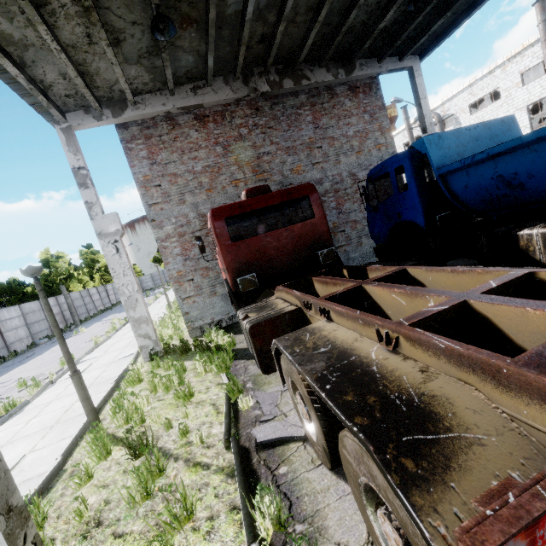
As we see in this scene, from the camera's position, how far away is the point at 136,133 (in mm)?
9367

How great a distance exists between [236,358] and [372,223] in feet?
19.1

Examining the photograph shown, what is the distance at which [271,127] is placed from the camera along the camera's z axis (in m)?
10.5

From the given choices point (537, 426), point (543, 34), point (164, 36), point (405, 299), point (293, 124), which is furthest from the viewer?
point (543, 34)

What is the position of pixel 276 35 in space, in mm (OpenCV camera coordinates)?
(113, -6976, 8016)

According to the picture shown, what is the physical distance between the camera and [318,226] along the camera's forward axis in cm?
697

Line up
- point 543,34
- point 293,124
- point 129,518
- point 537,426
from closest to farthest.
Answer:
point 537,426 < point 129,518 < point 293,124 < point 543,34

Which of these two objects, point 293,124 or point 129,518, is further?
point 293,124

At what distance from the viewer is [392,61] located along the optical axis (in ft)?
35.5

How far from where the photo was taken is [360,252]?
1165 centimetres

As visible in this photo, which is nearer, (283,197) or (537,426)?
(537,426)

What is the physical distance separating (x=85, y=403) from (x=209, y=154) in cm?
842

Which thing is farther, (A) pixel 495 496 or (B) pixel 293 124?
(B) pixel 293 124

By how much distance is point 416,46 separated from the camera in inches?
399

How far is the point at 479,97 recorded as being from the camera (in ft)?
83.3

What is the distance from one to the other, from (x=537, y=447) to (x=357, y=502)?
140 cm

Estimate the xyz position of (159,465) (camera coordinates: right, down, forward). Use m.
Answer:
(-1.60, 2.72, 3.86)

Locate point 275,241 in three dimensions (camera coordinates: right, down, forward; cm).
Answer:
(7, -79, 671)

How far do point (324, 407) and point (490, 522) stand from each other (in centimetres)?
173

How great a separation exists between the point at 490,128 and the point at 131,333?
16910 millimetres

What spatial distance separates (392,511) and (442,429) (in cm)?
54

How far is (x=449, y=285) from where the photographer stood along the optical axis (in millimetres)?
3113

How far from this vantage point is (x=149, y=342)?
9.02 metres
